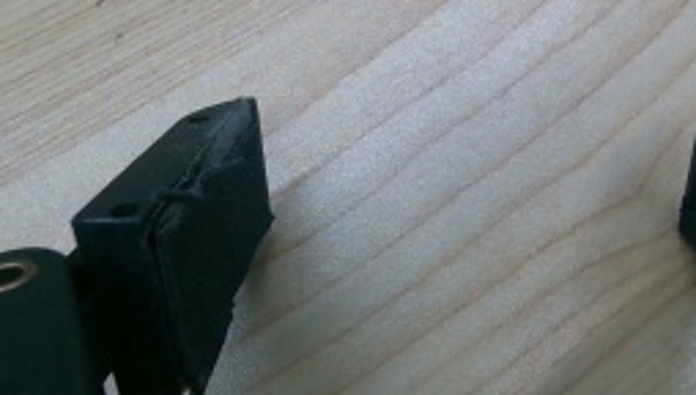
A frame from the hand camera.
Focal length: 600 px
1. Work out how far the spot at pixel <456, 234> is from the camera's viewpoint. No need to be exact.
10 cm
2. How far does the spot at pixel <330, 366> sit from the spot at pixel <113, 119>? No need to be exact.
6 cm
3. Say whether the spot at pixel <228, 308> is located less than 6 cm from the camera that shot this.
No
